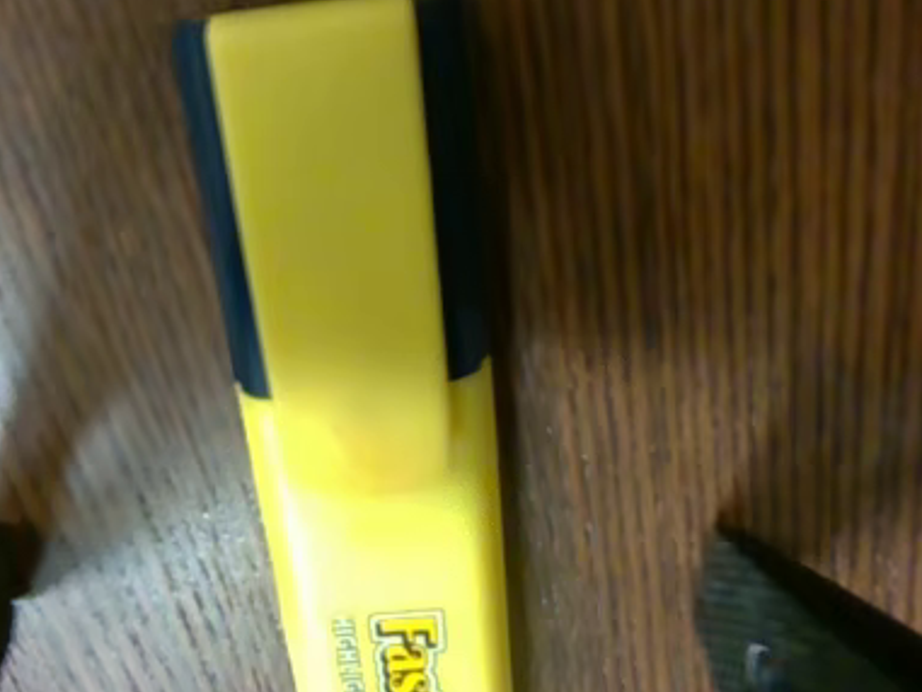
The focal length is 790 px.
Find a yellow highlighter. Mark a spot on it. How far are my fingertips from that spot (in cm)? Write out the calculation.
Where the fingertips would meet: pixel (356, 566), depth ≈ 9.5 cm
Yellow highlighter: pixel (325, 83), depth ≈ 6.1 cm
Forward = object depth − fingertip depth = 6.1 − 9.5 = -3.4 cm
Right of the fingertips ≈ -0.2 cm
Down from the fingertips ≈ -5.0 cm
Total distance = √(forward² + right² + down²) = √((-3.4)² + (-0.2)² + (-5.0)²) = 6.0 cm
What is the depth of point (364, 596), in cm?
8.2
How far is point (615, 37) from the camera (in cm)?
7.4
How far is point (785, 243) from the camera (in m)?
0.082
